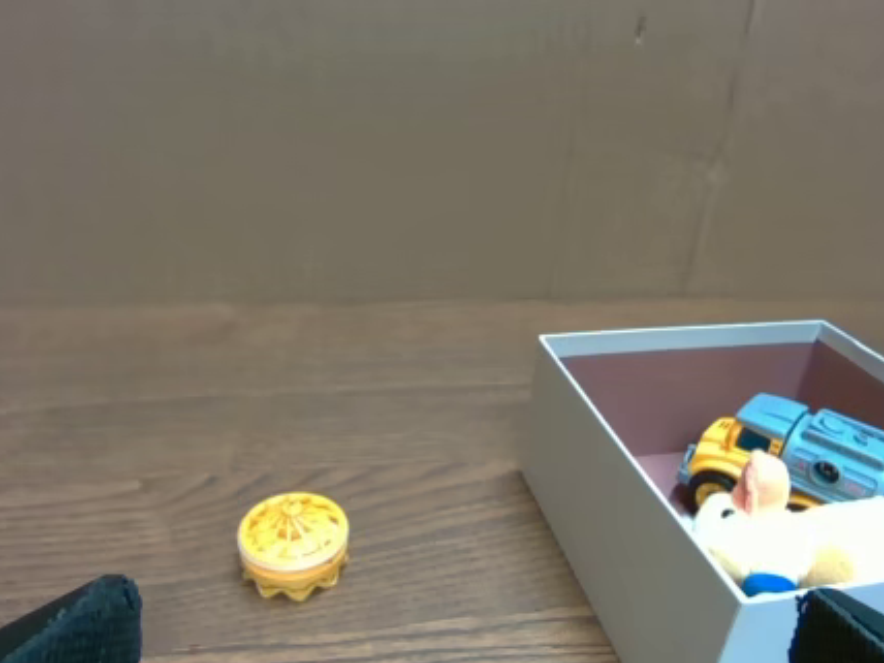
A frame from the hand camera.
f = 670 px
Input: Horizontally speaking, is the plush animal right of the tool tip?
Output: Yes.
Input: How far in front of the end effector tip, along its axis, is the plush animal in inches? Digits only.
Output: 6.2
Input: Would the gripper have to move left or right to meet the yellow round toy?
Output: left
Input: Does the truck appear on the left or right relative to the tool tip?
Output: right
Input: Along the approach direction, how far is the truck past the fingertips in inches? Digits only.
Output: 8.1
Input: How far is the yellow round toy in front of your fingers, counting only the gripper's forward direction in inches? Digits only.
Output: 7.2
